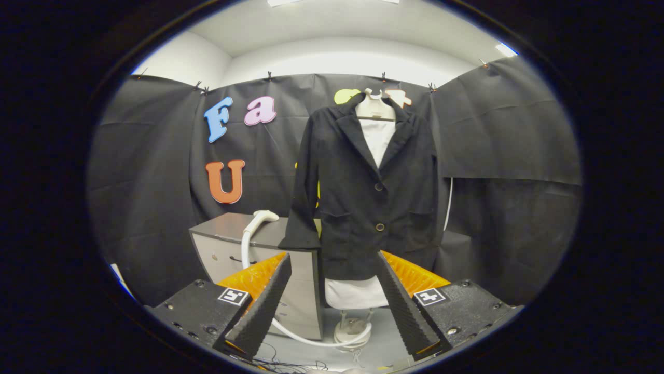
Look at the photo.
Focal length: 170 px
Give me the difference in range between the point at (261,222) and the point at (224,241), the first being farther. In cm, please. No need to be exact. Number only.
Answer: 15
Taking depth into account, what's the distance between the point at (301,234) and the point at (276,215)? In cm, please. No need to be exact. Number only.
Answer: 28
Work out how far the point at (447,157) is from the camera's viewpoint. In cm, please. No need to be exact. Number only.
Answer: 88
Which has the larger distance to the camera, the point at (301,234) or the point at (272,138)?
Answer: point at (272,138)
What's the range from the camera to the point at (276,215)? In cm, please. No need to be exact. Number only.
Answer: 71
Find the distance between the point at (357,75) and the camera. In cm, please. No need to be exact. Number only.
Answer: 85
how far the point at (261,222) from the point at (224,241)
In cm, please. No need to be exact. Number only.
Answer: 18
